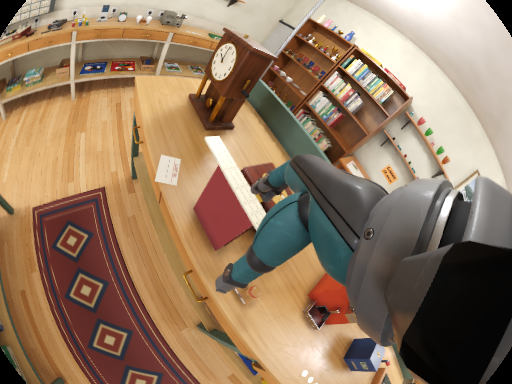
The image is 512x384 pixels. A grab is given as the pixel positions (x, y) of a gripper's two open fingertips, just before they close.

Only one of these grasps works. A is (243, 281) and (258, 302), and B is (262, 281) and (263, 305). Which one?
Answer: A

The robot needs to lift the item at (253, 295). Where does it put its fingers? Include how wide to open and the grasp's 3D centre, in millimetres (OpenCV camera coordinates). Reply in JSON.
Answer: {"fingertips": [[248, 281], [251, 302]], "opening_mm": 52, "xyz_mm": [-15, 236, 382]}

